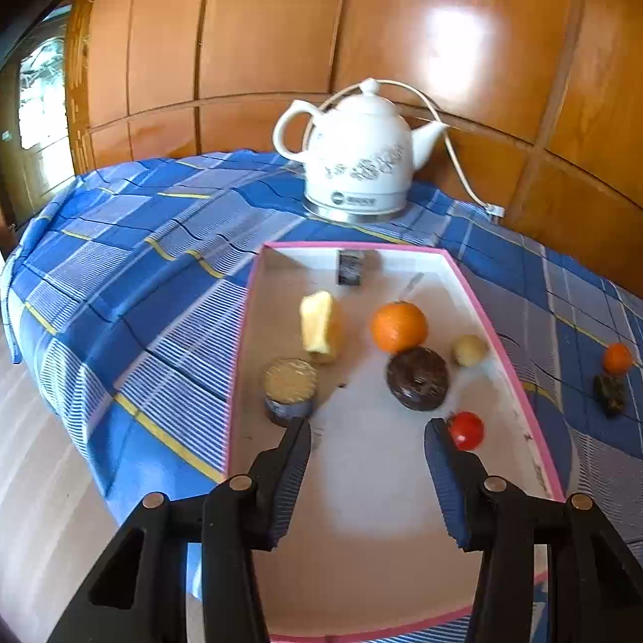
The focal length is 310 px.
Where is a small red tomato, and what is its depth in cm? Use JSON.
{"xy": [466, 427], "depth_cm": 17.4}
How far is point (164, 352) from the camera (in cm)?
20.4
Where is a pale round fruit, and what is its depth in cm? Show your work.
Pixel: (468, 349)
Edge pixels: (469, 334), (469, 366)
Span in pixels = 366 − 334 = 32 px
Real span ≈ 2.5 cm
Depth = focal length × real span ÷ span in pixels = 310 × 2.5 ÷ 32 = 24.2 cm
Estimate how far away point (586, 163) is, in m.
0.341
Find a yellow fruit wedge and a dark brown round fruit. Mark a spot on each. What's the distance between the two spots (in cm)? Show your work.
Yellow fruit wedge: pixel (320, 311), depth ≈ 20.6 cm
Dark brown round fruit: pixel (416, 374), depth ≈ 19.3 cm
Gap in the image plane ≈ 7.6 cm
Depth gap = 20.6 − 19.3 = 1.3 cm
Straight-line distance = √(gap in the image plane² + depth gap²) = √(7.6² + 1.3²) = 7.7 cm
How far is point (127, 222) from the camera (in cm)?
34.5
